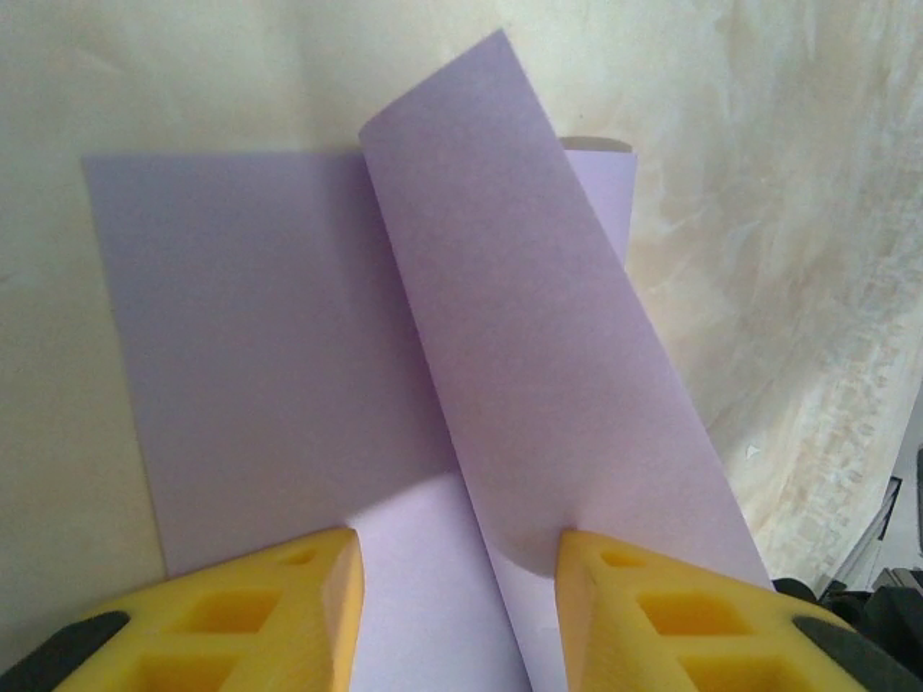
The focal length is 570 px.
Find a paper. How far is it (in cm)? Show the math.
Position in the image: (574, 426)
Edge pixels: (440, 399), (643, 314)
Span in pixels = sqrt((643 - 440)^2 + (399 - 314)^2) = 220 px
Real span ≈ 3.3 cm
Distance = focal length * real span / span in pixels = 570 * 3.3 / 220 = 8.6 cm
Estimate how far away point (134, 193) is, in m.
0.060
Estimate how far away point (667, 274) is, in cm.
14.2
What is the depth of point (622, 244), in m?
0.124
